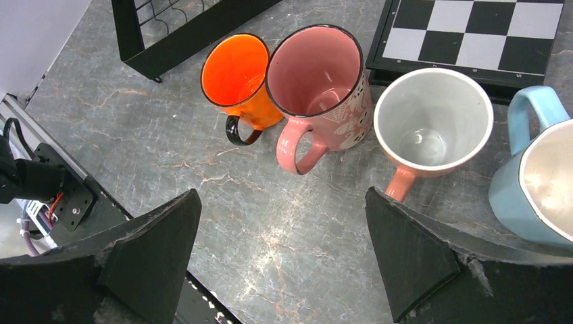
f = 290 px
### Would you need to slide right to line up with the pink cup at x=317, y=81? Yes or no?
yes

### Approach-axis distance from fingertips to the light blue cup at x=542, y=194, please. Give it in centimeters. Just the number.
6.2

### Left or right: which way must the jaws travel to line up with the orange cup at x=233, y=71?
left

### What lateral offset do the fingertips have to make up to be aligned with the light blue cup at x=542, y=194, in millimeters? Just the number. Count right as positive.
+234

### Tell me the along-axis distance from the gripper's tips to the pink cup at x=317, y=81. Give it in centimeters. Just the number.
19.4

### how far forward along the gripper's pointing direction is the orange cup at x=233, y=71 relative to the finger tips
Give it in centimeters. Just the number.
24.1

